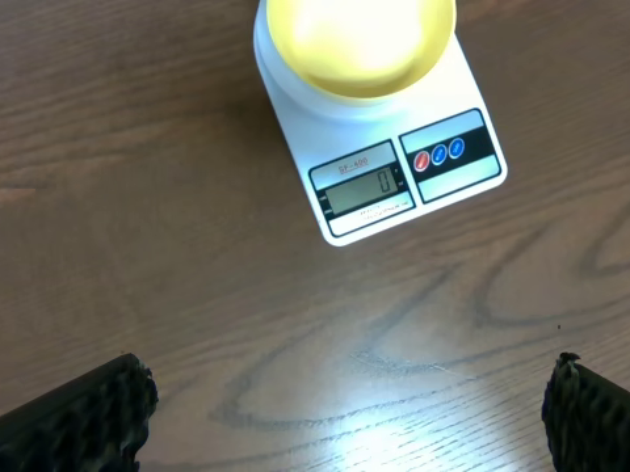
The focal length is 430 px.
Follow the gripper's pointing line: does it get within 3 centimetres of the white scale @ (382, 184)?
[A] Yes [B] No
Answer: [B] No
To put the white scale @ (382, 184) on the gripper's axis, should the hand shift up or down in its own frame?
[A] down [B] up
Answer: [A] down
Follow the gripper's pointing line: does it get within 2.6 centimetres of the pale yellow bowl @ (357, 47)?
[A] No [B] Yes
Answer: [A] No
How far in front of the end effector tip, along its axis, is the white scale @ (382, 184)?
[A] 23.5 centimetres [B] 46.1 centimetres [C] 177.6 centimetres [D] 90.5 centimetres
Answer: [A] 23.5 centimetres
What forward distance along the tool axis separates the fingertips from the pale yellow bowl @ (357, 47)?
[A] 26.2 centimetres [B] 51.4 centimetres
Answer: [A] 26.2 centimetres
